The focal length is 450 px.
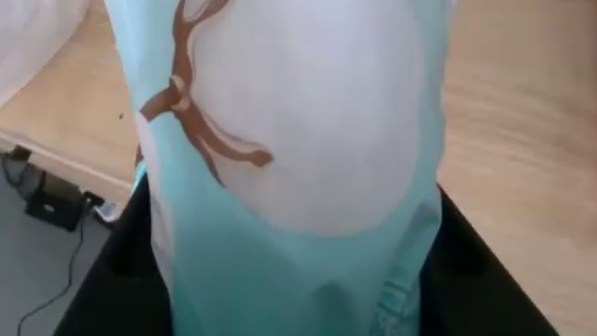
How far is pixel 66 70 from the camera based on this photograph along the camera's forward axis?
14.56 inches

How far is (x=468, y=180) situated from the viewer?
29.8cm

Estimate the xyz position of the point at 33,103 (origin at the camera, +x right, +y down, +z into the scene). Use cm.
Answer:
(-22.8, -5.6, 36.2)

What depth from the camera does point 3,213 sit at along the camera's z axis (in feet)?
4.674

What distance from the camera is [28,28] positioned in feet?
1.099

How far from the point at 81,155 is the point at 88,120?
0.032 meters

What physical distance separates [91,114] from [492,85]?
0.301 m

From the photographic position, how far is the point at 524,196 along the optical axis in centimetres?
29.1

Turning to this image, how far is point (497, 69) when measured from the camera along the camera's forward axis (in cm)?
32.1

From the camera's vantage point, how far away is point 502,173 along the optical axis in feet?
0.975

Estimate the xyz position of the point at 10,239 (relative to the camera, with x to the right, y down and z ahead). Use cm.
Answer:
(-95.3, 23.8, 138.9)

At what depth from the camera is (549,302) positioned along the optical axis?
0.273 meters

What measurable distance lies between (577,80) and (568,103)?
18 millimetres

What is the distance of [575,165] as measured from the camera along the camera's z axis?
0.294 m

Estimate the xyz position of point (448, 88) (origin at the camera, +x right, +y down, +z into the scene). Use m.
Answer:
(0.102, -0.055, 0.321)

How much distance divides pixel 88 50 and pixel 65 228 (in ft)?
3.897
